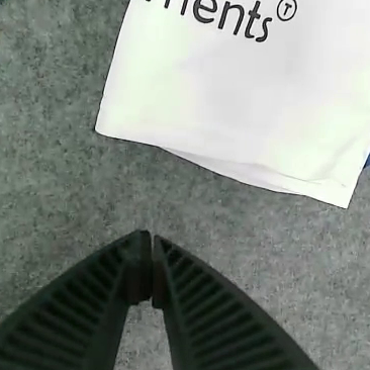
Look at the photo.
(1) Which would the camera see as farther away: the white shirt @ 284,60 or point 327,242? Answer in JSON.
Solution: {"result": "point 327,242"}
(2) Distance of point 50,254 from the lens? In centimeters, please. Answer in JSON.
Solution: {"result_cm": 25.3}
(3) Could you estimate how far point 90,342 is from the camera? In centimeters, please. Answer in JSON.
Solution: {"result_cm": 9.0}
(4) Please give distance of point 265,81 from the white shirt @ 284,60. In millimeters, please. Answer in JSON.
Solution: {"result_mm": 15}
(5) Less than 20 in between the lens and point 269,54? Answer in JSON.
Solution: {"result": true}
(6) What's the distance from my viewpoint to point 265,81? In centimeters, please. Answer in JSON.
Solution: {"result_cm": 22.8}
